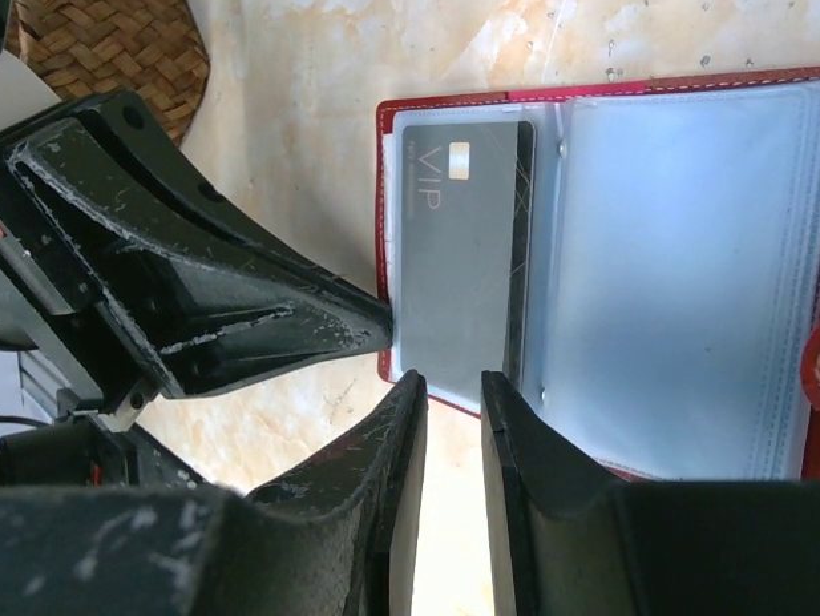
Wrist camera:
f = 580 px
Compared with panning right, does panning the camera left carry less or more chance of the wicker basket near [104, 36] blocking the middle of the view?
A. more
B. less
A. more
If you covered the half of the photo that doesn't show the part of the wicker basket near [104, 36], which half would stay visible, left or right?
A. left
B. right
A. left
